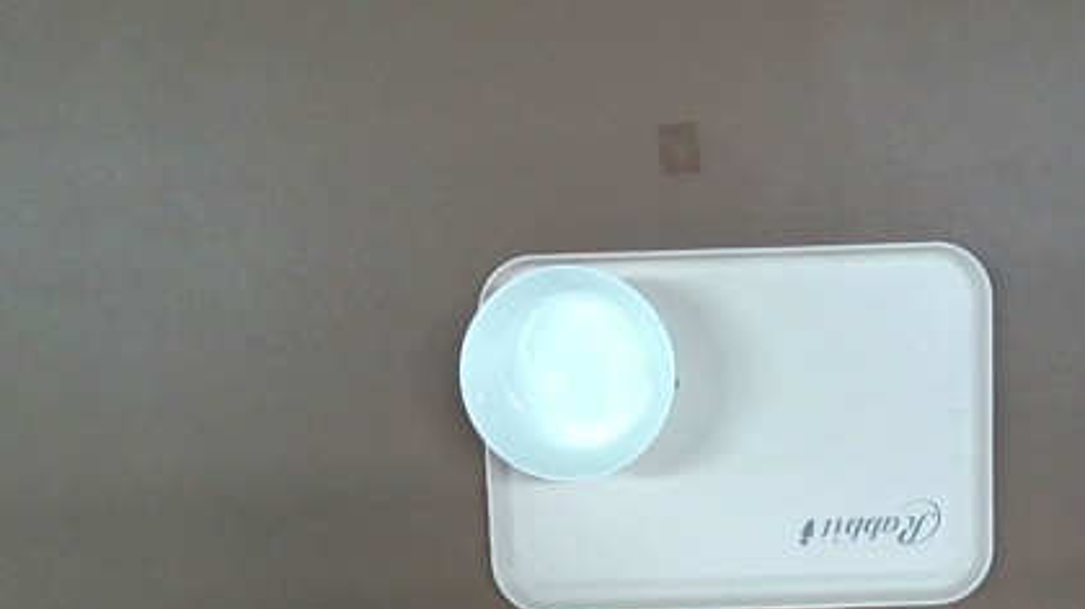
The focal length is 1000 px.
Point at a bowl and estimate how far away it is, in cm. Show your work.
Location: (567, 354)
Edge pixels: (461, 372), (672, 372)
Size in pixels = 672 - 461 = 211 px
Actual size ≈ 11.9 cm
Distance = focal length * actual size / size in pixels = 1000 * 11.9 / 211 = 56.4 cm
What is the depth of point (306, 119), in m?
0.595
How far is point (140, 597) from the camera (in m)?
0.623
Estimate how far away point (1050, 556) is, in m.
0.616
